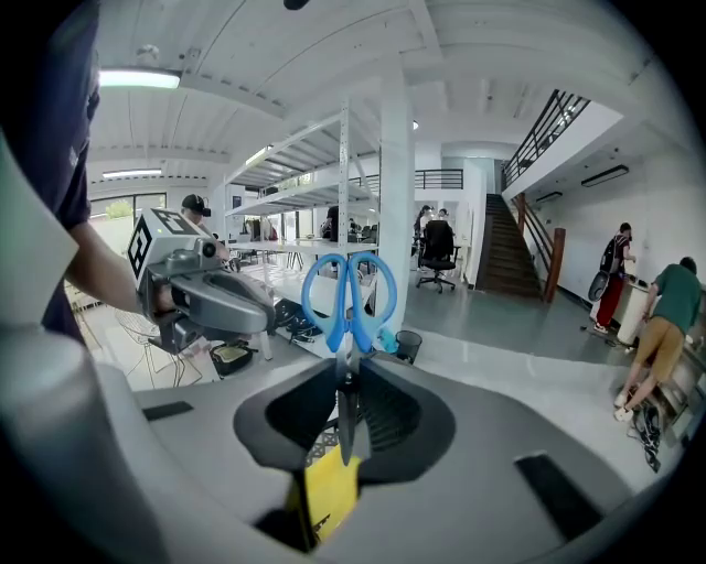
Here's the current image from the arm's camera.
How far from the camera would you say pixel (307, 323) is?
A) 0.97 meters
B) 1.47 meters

B

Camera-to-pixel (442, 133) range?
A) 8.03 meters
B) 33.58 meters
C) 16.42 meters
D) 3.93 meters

D

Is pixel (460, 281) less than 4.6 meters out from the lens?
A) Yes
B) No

A

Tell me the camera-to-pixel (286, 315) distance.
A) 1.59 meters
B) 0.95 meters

A

